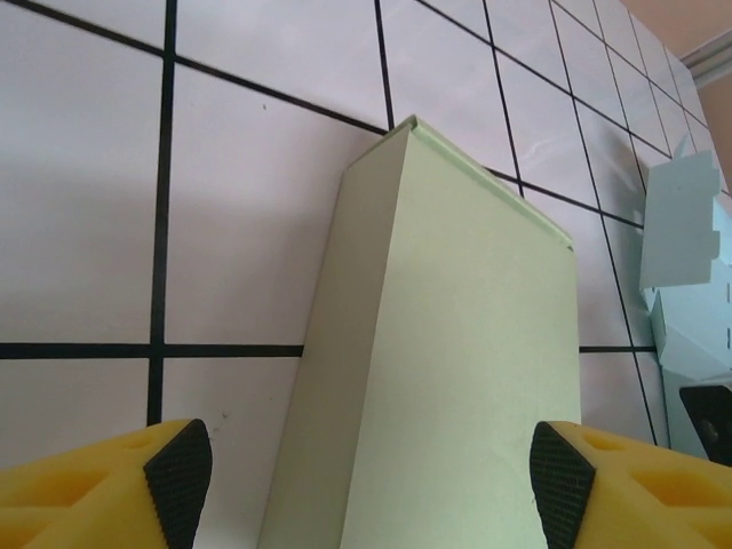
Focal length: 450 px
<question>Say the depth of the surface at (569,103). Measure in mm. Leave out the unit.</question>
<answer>347</answer>
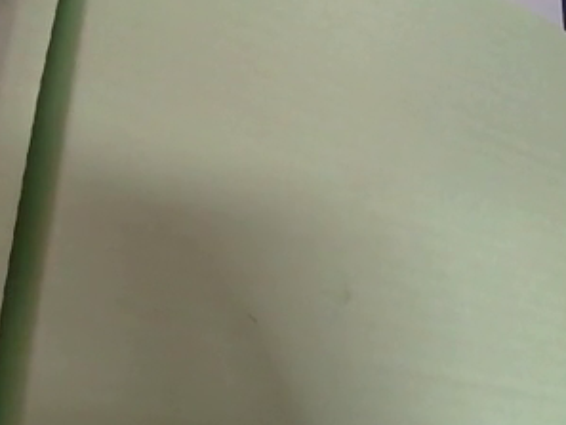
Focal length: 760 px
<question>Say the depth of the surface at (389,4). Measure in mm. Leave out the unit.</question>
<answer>141</answer>
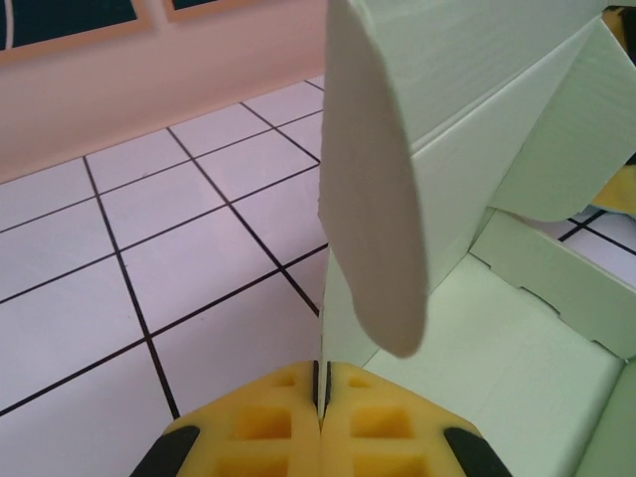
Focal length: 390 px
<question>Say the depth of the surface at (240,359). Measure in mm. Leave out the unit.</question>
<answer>235</answer>
